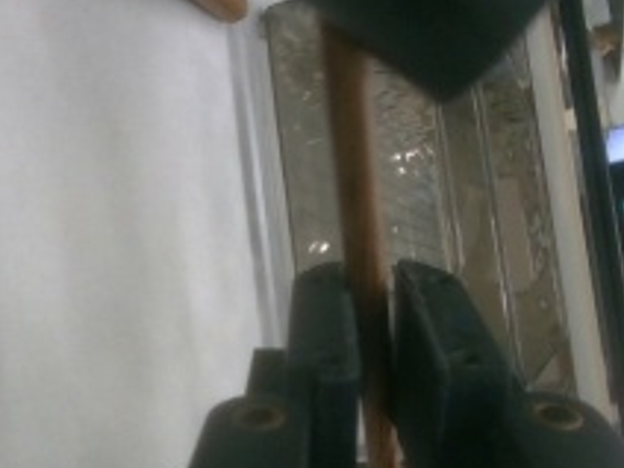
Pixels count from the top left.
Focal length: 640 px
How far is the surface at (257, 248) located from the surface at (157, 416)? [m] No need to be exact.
0.08 m

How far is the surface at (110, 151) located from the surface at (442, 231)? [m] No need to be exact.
0.11 m

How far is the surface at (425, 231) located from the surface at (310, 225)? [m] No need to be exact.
0.04 m

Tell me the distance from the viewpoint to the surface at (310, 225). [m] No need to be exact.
0.23 m

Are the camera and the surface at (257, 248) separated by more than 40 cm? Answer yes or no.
No

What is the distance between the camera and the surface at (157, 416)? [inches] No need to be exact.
6 in

